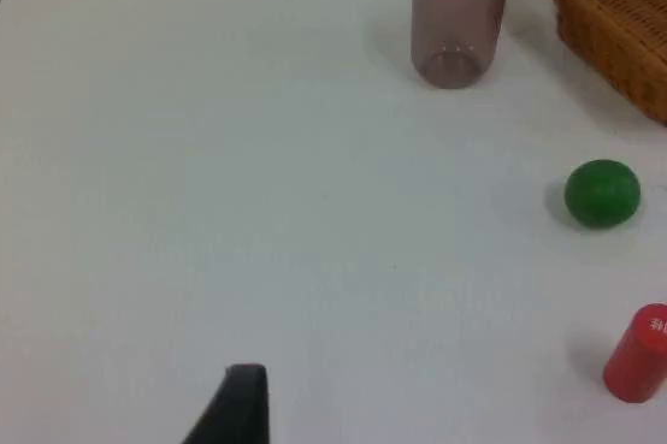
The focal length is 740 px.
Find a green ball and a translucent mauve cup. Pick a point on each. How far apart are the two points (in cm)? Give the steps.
Green ball: at (603, 194), depth ~ 45.3 cm
Translucent mauve cup: at (461, 7), depth ~ 51.5 cm
Gap across the image ~ 14.9 cm
Depth gap = 51.5 - 45.3 = 6.2 cm
Total distance = sqrt(gap across the image**2 + depth gap**2) = sqrt(14.9**2 + 6.2**2) = 16.1 cm
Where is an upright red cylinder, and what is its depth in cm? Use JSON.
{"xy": [637, 355], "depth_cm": 36.8}
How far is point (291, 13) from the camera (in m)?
0.664
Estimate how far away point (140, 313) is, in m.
0.466
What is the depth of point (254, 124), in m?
0.571
